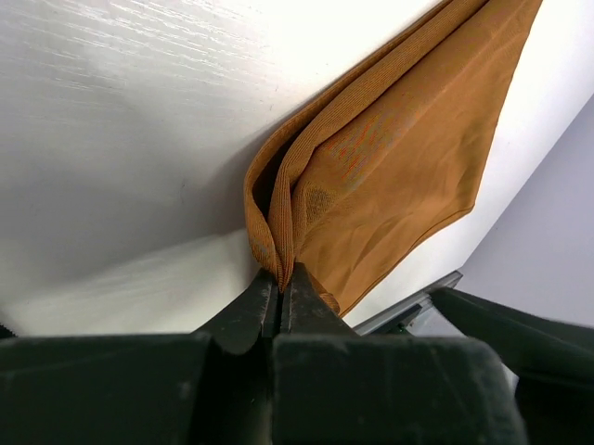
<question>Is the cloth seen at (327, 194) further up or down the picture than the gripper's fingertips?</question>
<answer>Up.</answer>
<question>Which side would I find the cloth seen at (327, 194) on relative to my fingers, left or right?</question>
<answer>Right.</answer>
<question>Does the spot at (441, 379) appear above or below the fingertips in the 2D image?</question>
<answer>Below.</answer>
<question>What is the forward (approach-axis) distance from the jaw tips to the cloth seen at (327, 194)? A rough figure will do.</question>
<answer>~0.03 m.</answer>
